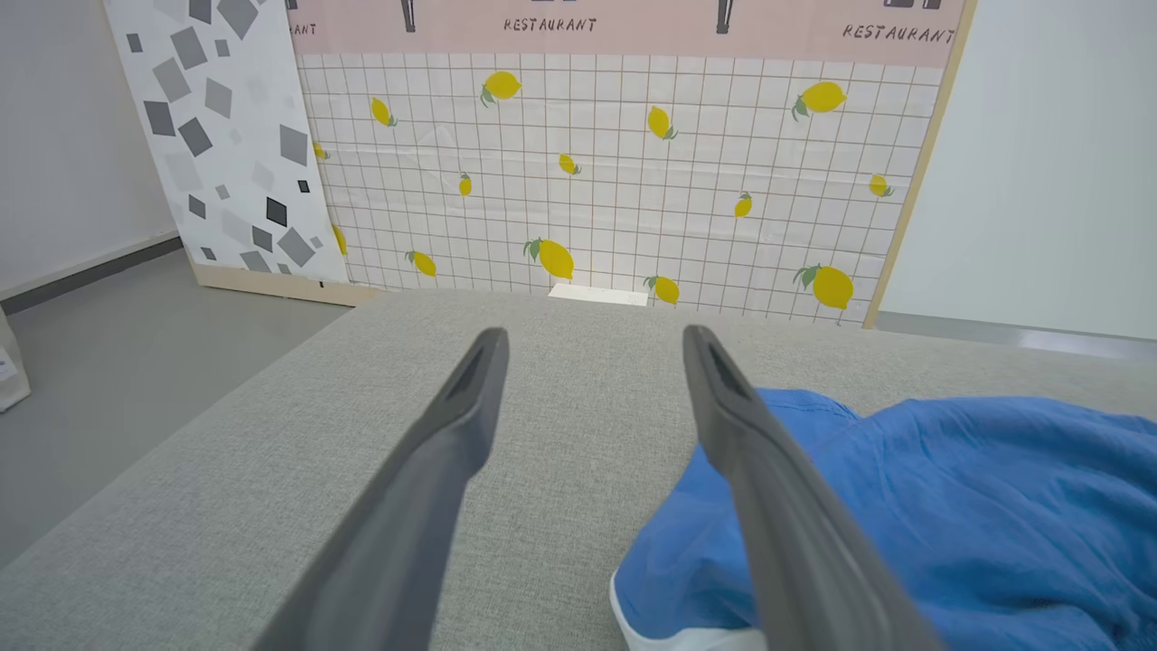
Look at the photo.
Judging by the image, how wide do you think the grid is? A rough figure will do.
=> About 47cm.
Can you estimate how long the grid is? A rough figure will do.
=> About 125cm.
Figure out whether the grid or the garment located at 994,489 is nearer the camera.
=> The garment.
